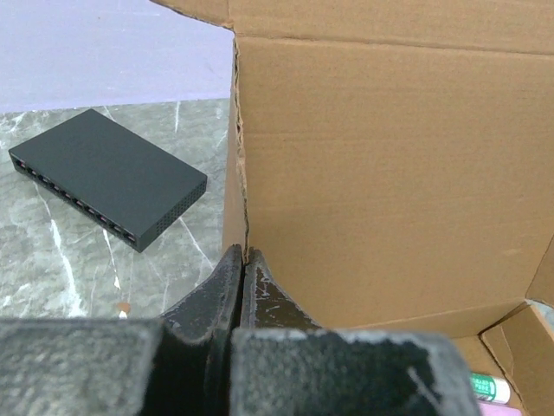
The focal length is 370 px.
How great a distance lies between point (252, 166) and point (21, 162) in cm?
29.4

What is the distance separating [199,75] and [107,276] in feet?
0.975

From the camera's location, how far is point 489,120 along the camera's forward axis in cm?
20.5

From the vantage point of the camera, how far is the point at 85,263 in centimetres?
31.0

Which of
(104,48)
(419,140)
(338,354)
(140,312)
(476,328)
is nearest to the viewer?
(338,354)

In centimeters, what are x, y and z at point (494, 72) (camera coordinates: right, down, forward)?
(10.9, -6.8, 19.1)

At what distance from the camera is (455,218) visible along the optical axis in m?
0.235

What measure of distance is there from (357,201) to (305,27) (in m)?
0.092

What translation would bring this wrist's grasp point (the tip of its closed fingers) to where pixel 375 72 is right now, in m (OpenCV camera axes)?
(0.055, -0.079, 0.020)

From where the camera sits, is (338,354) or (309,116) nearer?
(338,354)

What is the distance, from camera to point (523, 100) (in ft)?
0.674

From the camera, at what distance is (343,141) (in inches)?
7.12

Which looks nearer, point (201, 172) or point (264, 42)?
point (264, 42)

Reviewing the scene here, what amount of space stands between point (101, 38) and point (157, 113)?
0.101 metres

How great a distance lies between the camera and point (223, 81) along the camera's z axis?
1.686ft

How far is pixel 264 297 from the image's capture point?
3.62 inches

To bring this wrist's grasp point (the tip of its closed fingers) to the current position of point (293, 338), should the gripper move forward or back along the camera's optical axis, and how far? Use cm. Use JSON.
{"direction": "back", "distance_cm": 11.6}

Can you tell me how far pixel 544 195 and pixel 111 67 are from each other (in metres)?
0.439

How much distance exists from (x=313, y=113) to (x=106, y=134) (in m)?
0.291

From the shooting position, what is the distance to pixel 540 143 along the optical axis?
226 millimetres

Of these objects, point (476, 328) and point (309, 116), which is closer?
point (309, 116)

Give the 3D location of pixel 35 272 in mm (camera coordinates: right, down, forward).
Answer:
(-196, 52, 294)

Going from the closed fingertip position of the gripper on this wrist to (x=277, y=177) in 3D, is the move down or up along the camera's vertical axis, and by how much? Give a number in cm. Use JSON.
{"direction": "up", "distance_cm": 3.3}

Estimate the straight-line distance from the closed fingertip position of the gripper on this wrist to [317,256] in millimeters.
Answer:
74

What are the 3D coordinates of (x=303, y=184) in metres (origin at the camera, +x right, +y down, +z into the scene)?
(0.013, -0.012, 0.185)

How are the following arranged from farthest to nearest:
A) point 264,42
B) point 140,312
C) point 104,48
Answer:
point 104,48 → point 140,312 → point 264,42

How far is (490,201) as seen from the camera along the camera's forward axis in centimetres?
23.7
